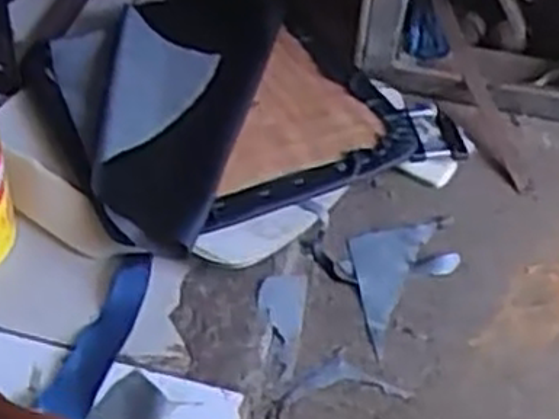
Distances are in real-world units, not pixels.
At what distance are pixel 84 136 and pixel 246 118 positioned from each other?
0.171 meters

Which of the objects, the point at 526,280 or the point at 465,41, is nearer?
the point at 526,280

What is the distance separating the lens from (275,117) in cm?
102.2

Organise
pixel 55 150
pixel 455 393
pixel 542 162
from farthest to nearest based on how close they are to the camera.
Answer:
pixel 542 162, pixel 55 150, pixel 455 393

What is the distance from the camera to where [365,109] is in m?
1.046

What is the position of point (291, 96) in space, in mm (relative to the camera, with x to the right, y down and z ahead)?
(12, -121, 1050)

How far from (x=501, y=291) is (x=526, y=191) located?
148 millimetres

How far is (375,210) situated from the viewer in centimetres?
102.3

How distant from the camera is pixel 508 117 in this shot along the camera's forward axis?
45.39 inches

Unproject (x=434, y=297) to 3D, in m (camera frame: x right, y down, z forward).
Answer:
(0.153, 0.087, 0.968)

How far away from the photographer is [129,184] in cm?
93.1

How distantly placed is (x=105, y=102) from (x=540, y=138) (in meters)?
0.495

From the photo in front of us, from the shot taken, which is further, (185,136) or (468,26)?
(468,26)

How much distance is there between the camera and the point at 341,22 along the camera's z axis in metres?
1.250

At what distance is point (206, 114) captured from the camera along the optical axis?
1.012m

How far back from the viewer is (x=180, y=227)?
88.8 centimetres

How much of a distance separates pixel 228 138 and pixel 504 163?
1.069ft

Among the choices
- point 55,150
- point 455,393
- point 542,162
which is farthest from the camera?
point 542,162

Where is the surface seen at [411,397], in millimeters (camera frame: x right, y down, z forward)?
(120, 171, 883)

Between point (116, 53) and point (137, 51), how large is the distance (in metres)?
0.024

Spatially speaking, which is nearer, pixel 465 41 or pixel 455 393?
pixel 455 393

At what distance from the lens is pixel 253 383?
0.862 m

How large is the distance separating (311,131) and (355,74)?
12.9 cm
